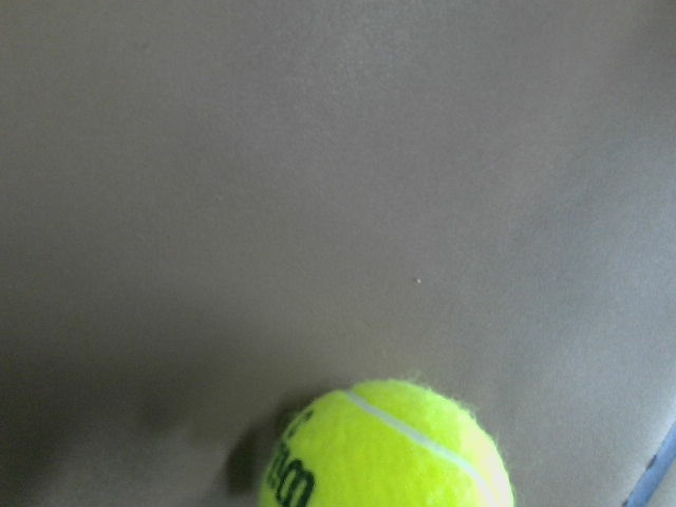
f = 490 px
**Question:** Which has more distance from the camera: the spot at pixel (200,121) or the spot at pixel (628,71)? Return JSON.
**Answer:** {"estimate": "spot at pixel (628,71)"}

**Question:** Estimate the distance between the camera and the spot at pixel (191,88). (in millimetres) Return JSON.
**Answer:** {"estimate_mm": 143}

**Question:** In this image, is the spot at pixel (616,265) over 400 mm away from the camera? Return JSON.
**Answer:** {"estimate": false}

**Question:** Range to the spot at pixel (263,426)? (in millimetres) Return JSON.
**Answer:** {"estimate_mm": 159}

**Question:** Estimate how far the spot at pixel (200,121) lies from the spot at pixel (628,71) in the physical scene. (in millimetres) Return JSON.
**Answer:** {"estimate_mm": 152}

